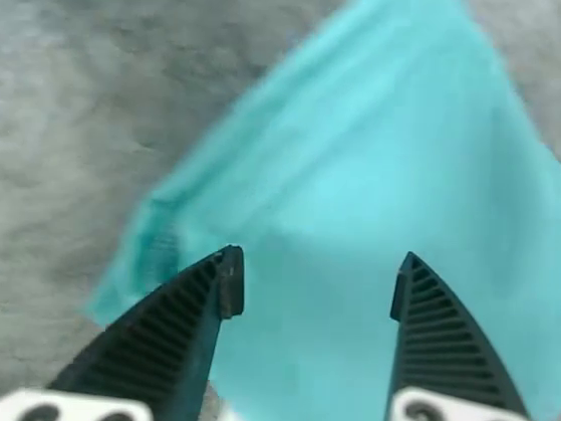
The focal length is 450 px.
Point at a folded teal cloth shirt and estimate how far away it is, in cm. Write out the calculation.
Position in the image: (366, 177)
Endpoints: (235, 410), (536, 130)
Span in pixels = sqrt((536 - 235)^2 + (410 - 130)^2) = 411 px
Physical span: about 15.5 cm
Depth = focal length * physical span / span in pixels = 450 * 15.5 / 411 = 17.0 cm
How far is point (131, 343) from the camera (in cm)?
9.0
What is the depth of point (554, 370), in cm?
19.0
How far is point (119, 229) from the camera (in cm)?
16.6
